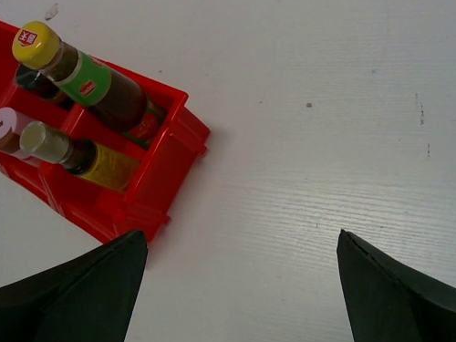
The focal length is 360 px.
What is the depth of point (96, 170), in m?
0.332
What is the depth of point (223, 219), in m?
0.383
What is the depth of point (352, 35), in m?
0.385
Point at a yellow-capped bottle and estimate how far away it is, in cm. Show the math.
Position in the image: (97, 87)
Endpoints: (75, 100), (101, 62)
Apparent size = √((101 - 75)² + (100 - 62)²) = 46 px
Real size ≈ 3.8 cm
Distance from the camera = focal length × real size / apparent size = 360 × 3.8 / 46 = 29.7 cm
